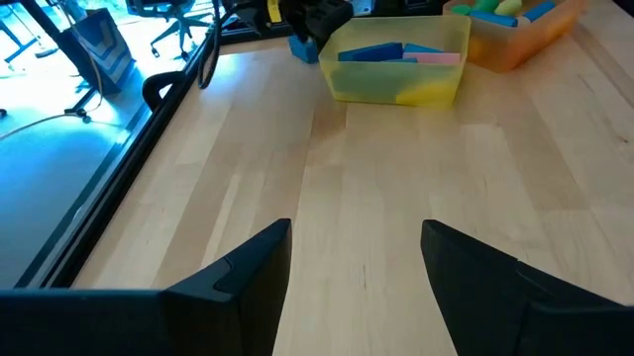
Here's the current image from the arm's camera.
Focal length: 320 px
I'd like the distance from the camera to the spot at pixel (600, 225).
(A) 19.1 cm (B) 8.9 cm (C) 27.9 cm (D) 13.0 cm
(C) 27.9 cm
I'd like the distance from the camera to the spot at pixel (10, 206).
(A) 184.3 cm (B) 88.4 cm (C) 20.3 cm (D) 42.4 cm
(A) 184.3 cm
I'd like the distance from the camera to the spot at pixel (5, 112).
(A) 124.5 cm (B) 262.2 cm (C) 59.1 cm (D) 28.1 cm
(B) 262.2 cm
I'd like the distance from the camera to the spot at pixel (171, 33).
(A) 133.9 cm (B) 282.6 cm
(B) 282.6 cm
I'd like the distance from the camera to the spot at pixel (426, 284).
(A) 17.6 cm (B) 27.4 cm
(B) 27.4 cm
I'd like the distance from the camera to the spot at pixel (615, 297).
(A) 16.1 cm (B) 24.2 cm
(B) 24.2 cm
